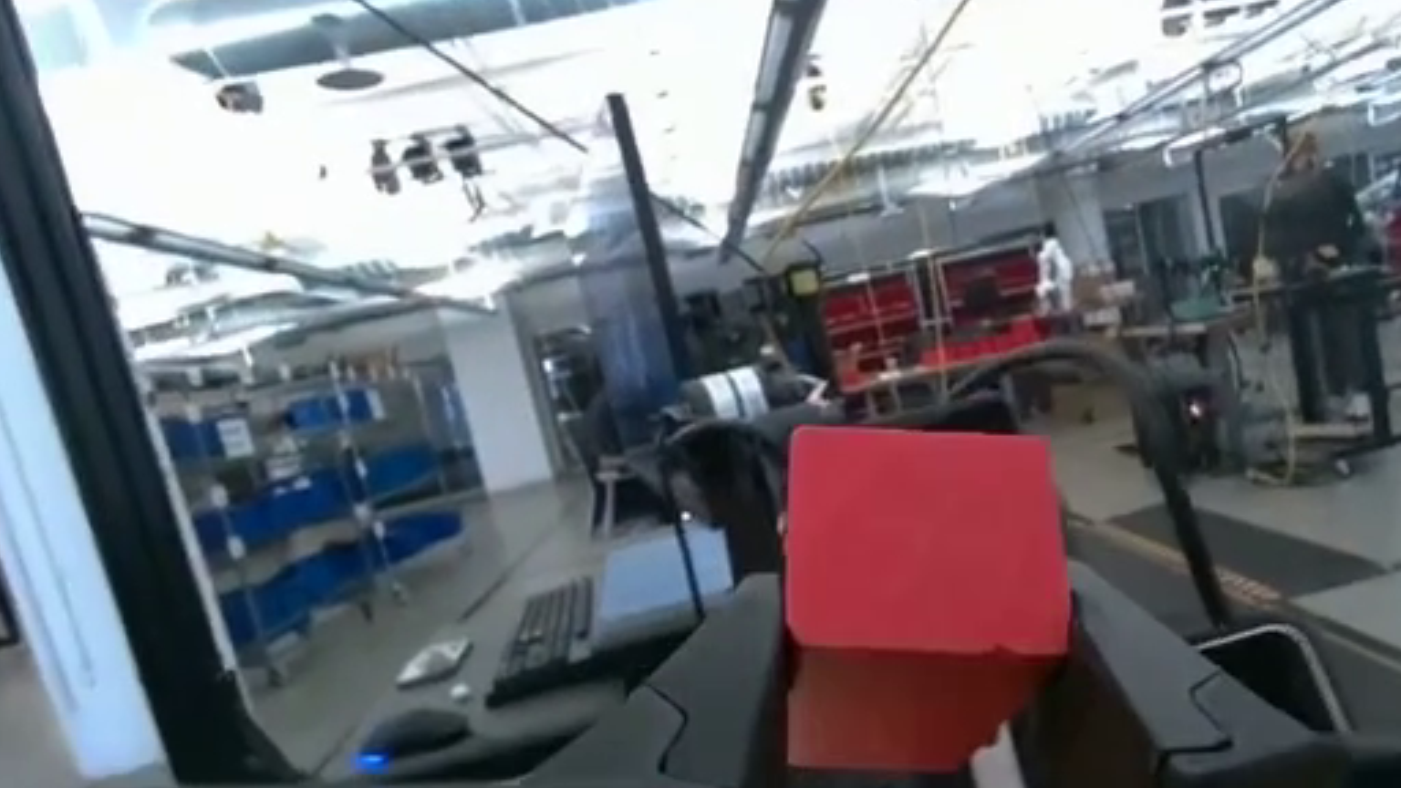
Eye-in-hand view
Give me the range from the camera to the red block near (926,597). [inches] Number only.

3.6

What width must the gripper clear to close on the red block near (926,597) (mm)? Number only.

28

